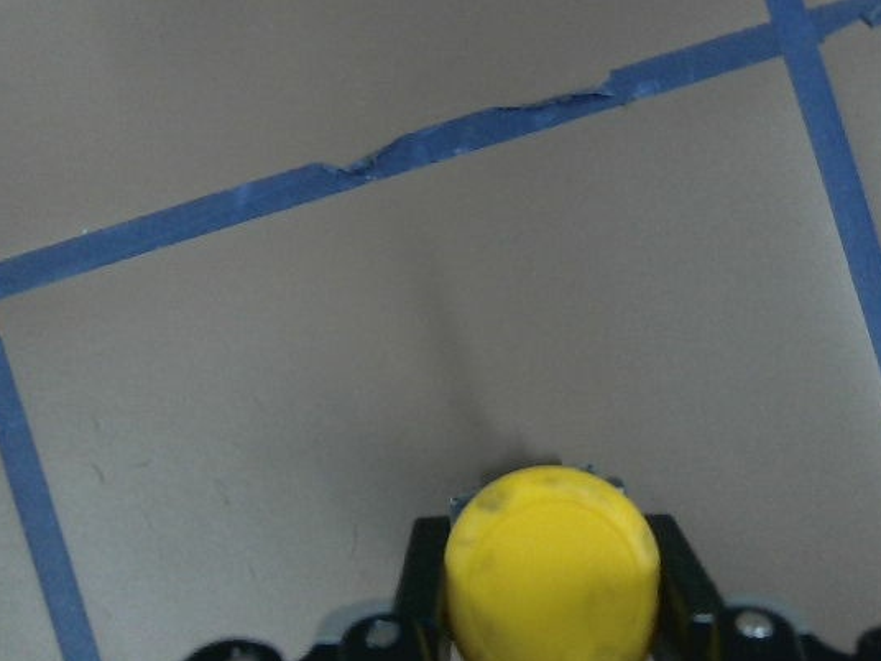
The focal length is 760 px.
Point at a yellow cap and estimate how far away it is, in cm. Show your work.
Position in the image: (551, 551)
Endpoints: (446, 573), (658, 573)
Span in pixels = 658 - 446 = 212 px
Physical span ≈ 3.8 cm
Distance from the camera = focal length * physical span / span in pixels = 760 * 3.8 / 212 = 13.6 cm
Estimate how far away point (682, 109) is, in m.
0.209
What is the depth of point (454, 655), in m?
0.195
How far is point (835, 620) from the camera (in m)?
0.209
